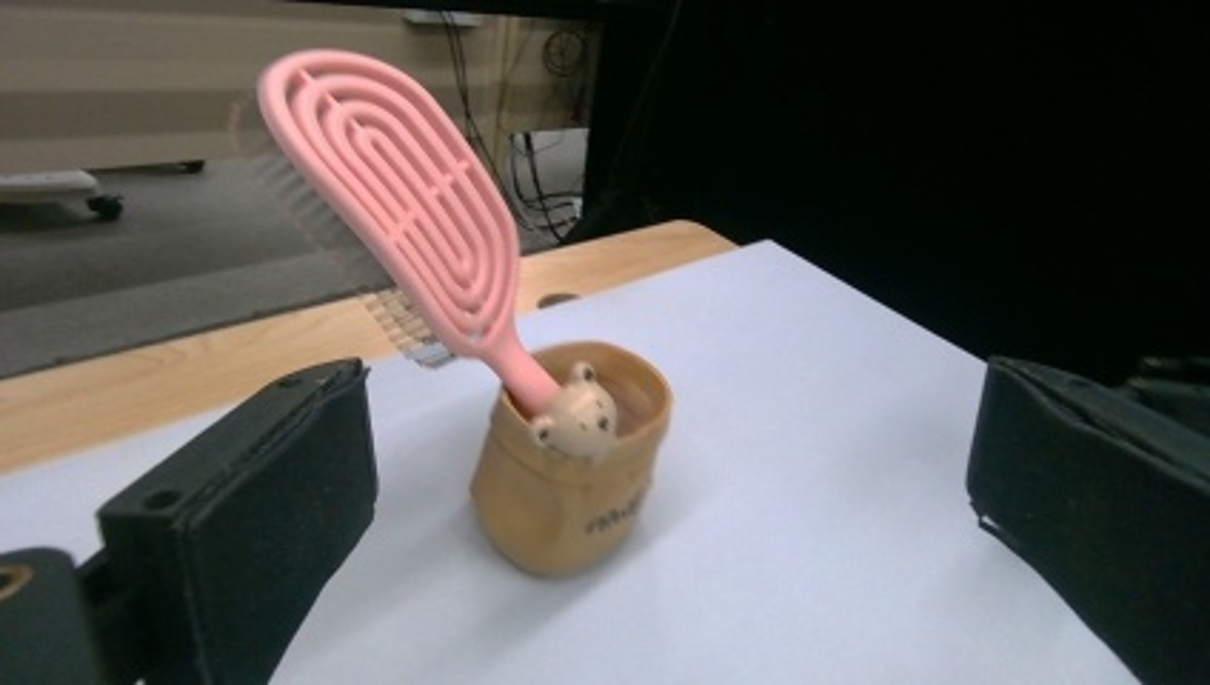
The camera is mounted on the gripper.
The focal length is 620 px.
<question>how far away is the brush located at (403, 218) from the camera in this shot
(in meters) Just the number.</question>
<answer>0.203</answer>
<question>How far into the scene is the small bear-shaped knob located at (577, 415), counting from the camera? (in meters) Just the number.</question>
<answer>0.220</answer>
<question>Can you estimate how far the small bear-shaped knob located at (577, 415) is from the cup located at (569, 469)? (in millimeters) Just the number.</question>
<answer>29</answer>
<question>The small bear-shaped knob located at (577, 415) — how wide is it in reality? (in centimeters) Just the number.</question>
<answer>2.7</answer>
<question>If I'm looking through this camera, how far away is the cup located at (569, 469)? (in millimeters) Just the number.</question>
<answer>238</answer>
